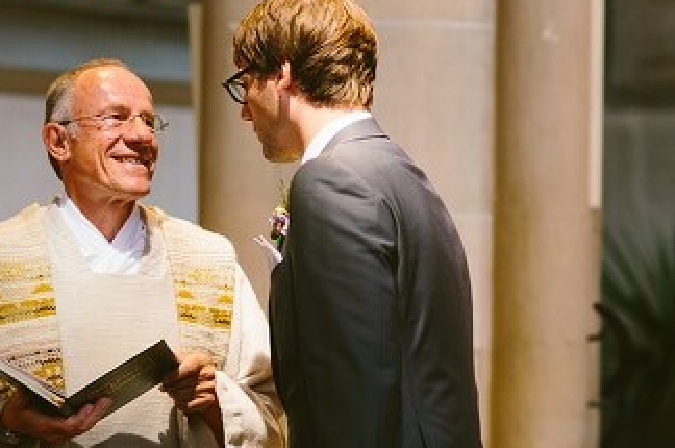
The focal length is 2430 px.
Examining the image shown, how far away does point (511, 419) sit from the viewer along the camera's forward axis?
7.80 metres

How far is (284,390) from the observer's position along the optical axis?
4483 millimetres

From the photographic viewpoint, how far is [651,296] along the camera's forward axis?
1146 centimetres

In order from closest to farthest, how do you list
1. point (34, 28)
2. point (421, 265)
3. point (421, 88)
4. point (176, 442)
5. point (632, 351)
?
1. point (421, 265)
2. point (176, 442)
3. point (421, 88)
4. point (632, 351)
5. point (34, 28)

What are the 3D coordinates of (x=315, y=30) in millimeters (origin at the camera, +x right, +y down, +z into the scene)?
(-41, -360, 4535)

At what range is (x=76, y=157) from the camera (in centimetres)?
530

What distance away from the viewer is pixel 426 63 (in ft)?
22.1

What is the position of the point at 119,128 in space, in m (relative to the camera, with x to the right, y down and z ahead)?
(-0.47, -0.21, 5.26)

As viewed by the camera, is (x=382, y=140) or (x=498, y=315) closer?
(x=382, y=140)

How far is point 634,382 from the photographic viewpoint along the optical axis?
10410 mm

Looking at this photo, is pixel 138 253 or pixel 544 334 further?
pixel 544 334

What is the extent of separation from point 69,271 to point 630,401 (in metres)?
5.29

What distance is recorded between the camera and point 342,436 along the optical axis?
4236 mm

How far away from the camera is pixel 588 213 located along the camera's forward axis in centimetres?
783

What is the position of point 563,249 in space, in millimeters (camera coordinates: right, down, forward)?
(720, 80, 7804)

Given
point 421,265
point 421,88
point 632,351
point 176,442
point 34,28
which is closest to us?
point 421,265

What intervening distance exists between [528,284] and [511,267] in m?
0.08

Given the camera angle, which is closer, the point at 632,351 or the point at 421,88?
the point at 421,88

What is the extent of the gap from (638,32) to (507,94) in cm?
538

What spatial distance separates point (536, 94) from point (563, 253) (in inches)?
20.8

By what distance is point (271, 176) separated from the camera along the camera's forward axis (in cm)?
675

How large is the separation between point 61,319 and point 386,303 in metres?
1.27

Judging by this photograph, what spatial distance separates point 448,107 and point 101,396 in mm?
2142
